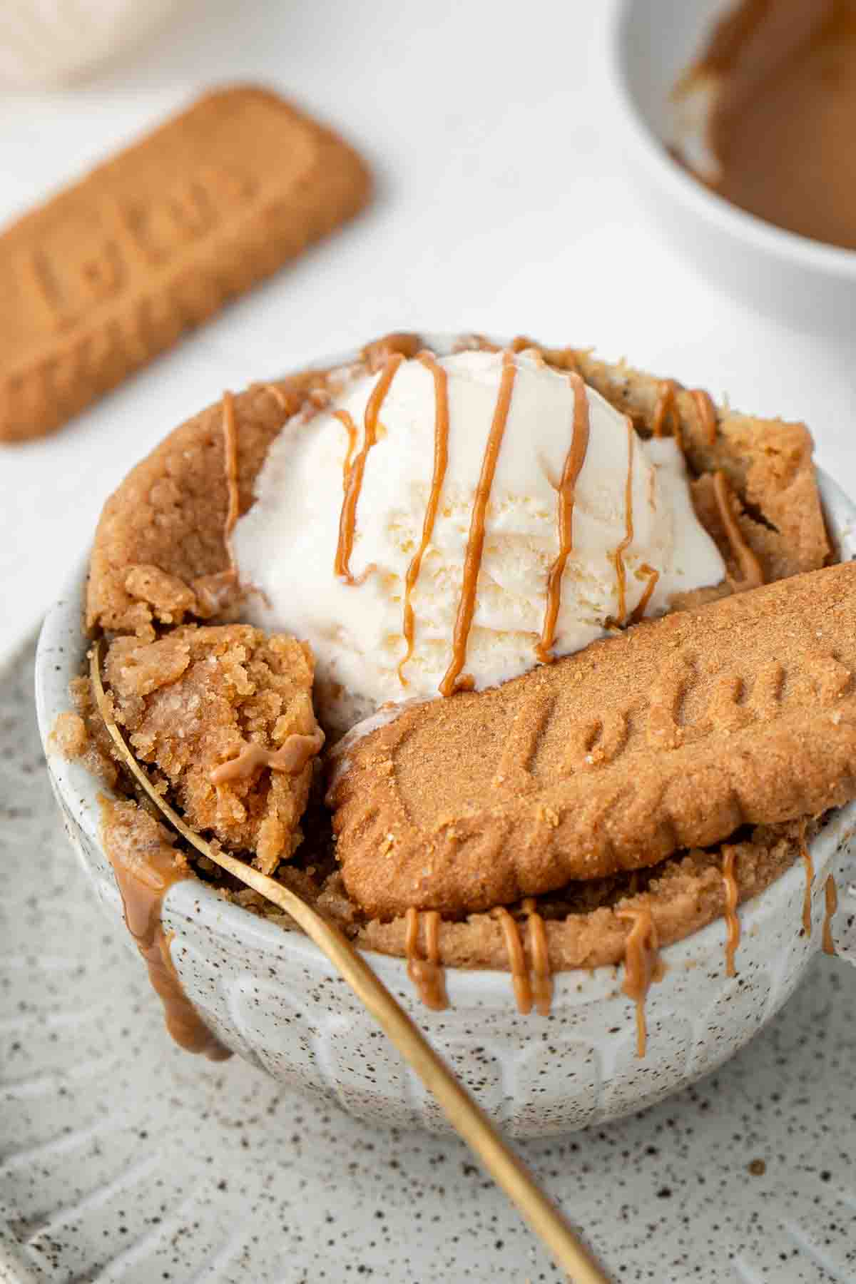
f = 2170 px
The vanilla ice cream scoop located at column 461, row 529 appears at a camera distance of 24.6 cm.
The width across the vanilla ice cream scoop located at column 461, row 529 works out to 5.2 cm.
